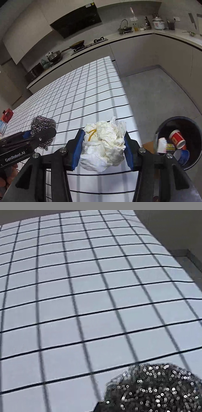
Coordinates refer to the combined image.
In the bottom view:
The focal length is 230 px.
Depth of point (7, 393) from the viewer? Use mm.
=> 198 mm
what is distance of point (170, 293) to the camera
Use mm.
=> 296 mm
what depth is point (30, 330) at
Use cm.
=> 25.4 cm
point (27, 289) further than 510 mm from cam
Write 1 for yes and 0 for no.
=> 0
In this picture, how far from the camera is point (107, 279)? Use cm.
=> 31.7 cm
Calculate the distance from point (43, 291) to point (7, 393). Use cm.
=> 14.5 cm
